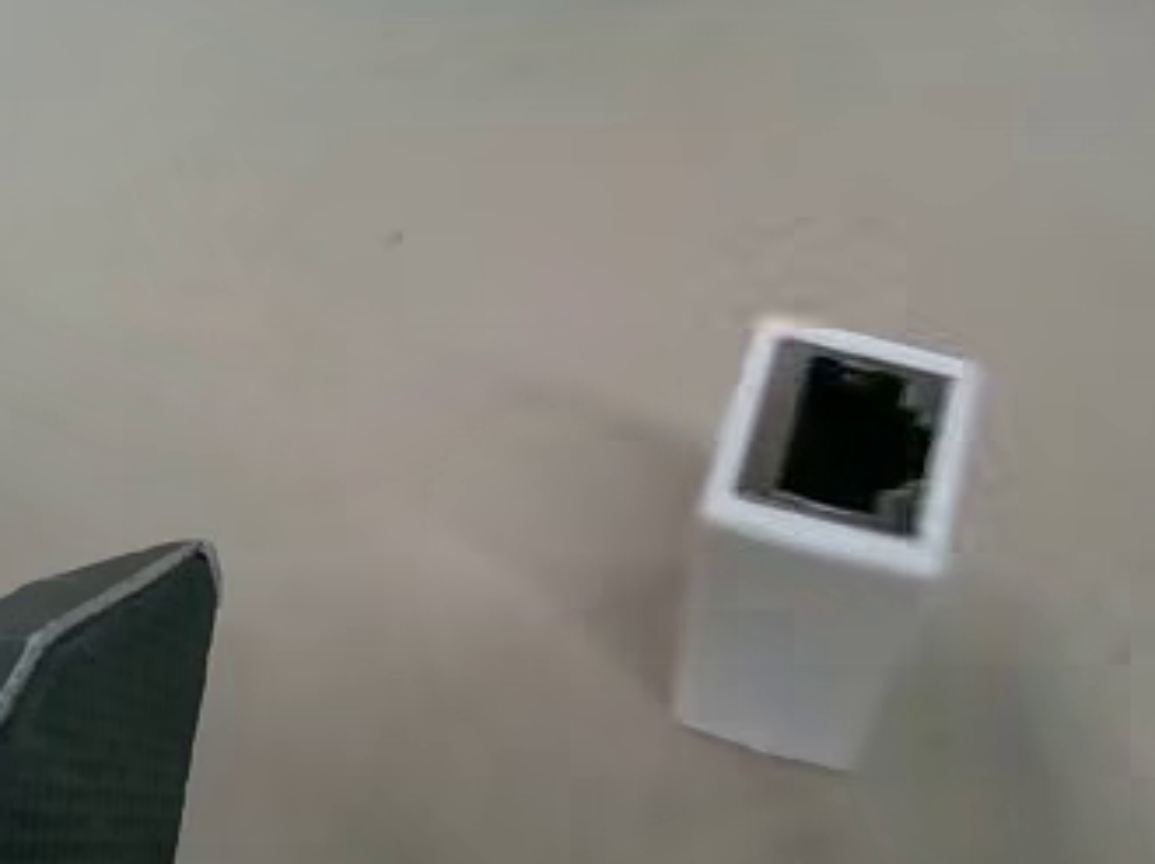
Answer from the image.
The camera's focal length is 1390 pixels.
Does the white coupler at (841,536) measure less than 1.1 inches from side to side? Answer in JSON. -> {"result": true}
What's the distance from my viewpoint to the white coupler at (841,536)? Report lengths in inches. Round it. Answer in JSON. -> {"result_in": 4}
